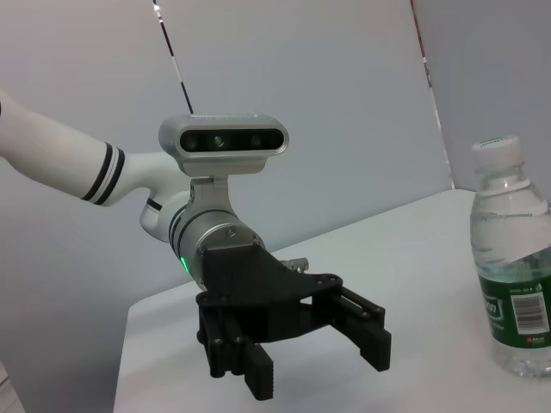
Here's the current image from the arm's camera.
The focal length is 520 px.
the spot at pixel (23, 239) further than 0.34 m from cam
Yes.
